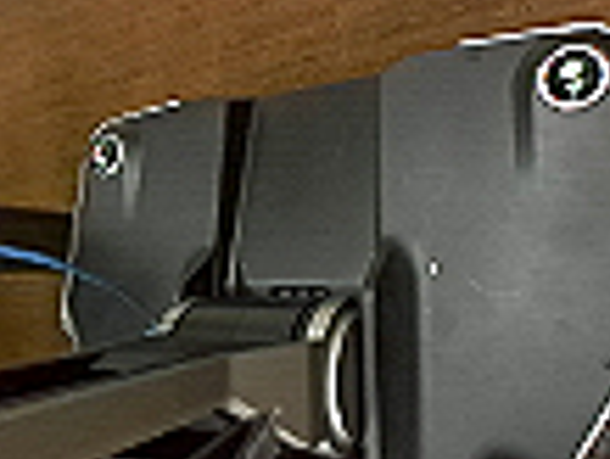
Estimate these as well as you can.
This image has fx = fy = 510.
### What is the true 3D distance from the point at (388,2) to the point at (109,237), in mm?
497

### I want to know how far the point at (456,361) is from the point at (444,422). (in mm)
51

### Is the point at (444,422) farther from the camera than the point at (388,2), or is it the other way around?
point at (388,2)

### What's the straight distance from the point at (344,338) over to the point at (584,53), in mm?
304

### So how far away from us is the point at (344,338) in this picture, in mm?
394

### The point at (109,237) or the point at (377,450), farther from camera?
point at (109,237)

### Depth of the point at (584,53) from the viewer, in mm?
391

